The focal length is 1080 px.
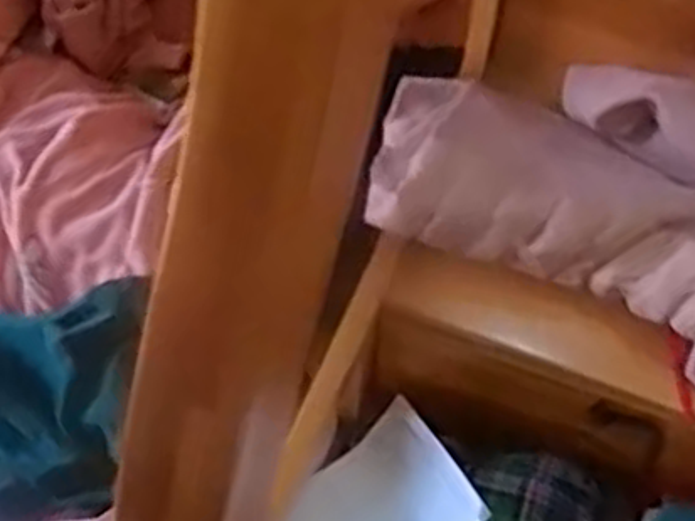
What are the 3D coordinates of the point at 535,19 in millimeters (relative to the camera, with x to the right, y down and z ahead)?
(194, -248, 1119)

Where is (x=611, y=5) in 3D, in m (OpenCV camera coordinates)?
(0.259, -0.249, 1.065)

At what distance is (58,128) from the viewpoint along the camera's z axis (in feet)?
3.982

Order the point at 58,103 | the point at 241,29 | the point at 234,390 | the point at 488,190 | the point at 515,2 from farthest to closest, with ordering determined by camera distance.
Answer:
the point at 58,103 → the point at 515,2 → the point at 488,190 → the point at 234,390 → the point at 241,29

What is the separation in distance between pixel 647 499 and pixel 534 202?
35.7cm

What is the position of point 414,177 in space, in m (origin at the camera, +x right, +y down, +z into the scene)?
(0.064, -0.078, 1.018)

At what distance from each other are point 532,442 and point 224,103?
0.734 m

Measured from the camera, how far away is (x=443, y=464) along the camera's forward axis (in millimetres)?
1131

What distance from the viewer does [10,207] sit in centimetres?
116.6

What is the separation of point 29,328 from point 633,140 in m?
0.670

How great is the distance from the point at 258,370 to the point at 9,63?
2.602ft

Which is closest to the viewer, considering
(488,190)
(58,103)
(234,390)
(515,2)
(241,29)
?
(241,29)

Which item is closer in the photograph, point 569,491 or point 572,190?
point 572,190

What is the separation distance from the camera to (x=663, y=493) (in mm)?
1120

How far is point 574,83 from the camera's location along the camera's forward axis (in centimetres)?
114.6

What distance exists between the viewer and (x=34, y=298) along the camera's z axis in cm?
117.7

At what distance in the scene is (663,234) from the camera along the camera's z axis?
1.012m

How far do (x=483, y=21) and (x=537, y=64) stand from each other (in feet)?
0.241

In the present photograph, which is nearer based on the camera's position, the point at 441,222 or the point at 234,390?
the point at 234,390

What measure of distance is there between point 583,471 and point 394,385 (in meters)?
0.230

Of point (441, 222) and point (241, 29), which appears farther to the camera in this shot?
point (441, 222)

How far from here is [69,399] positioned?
1148 mm

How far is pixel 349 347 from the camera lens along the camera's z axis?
1028mm
